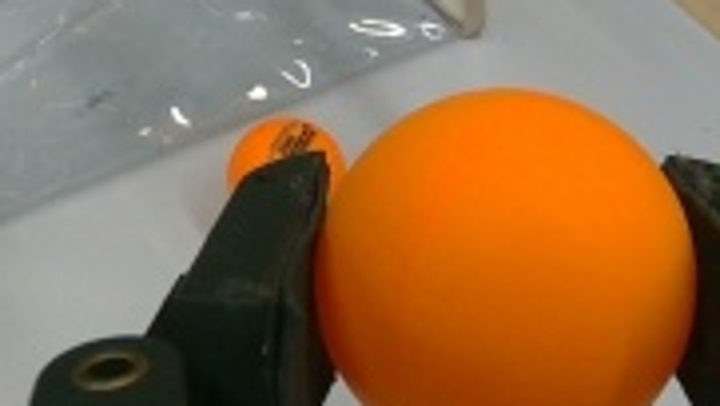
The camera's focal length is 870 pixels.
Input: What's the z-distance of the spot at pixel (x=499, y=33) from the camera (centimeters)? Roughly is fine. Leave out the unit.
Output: 38
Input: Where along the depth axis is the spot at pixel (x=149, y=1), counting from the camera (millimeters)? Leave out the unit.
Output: 367
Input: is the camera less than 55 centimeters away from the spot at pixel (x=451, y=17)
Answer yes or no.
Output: yes
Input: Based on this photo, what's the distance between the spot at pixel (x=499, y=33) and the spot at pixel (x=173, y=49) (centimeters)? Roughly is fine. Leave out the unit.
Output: 14
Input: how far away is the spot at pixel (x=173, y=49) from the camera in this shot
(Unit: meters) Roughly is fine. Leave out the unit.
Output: 0.35
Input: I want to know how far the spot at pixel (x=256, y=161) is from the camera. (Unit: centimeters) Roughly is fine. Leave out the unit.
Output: 28
